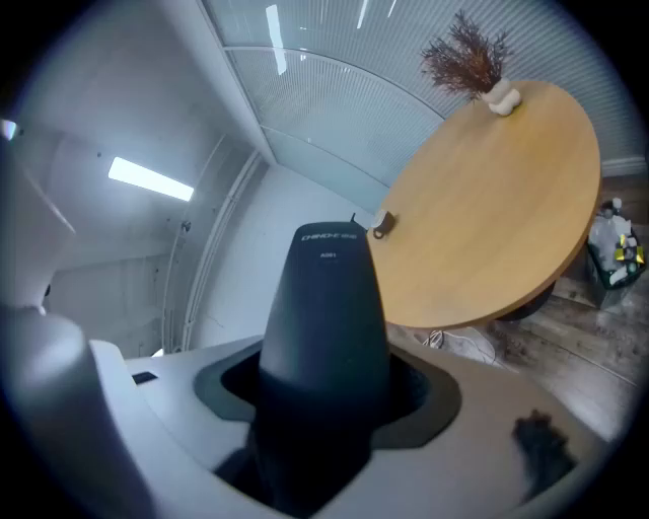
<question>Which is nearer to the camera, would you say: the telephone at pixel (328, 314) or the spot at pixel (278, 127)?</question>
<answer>the telephone at pixel (328, 314)</answer>
